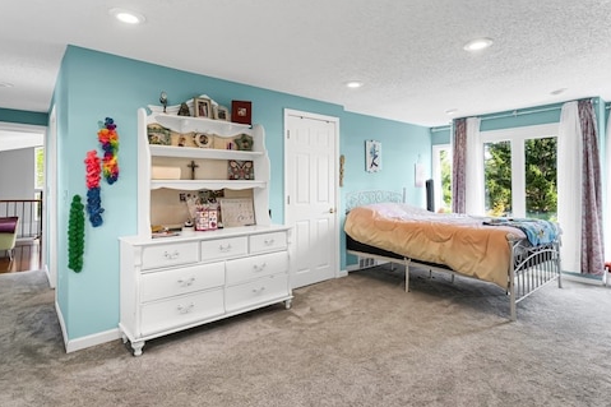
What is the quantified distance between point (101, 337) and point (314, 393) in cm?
183

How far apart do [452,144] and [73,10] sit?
5.36m

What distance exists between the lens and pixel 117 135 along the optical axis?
2876 millimetres

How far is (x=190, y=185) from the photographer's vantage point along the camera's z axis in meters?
3.10

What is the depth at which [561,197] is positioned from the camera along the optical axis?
4.65 meters

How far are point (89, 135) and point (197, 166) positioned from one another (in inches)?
36.7

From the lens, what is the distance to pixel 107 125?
2805 mm

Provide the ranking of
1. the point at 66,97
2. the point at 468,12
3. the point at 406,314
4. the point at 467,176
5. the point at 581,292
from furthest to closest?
the point at 467,176
the point at 581,292
the point at 406,314
the point at 66,97
the point at 468,12

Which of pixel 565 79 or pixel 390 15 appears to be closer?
pixel 390 15

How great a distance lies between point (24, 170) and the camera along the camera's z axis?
29.3 ft

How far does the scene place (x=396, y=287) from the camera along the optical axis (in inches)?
168

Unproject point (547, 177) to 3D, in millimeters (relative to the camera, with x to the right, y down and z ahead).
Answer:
(3460, -367, 4902)

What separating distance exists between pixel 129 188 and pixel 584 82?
4.67 metres

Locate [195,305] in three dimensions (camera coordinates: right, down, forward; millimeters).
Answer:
(-900, 837, 2894)

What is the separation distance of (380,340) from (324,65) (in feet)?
7.96

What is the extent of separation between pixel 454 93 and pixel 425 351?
3.00m

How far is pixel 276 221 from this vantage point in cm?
403

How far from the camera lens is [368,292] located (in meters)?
4.06

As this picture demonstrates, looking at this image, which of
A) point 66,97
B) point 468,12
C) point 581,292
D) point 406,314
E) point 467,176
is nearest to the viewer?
point 468,12

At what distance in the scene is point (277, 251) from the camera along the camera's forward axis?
11.4 feet

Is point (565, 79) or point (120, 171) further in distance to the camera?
point (565, 79)

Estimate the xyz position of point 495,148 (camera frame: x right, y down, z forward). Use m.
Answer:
(3.02, -0.87, 5.45)

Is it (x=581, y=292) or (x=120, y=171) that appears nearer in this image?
(x=120, y=171)
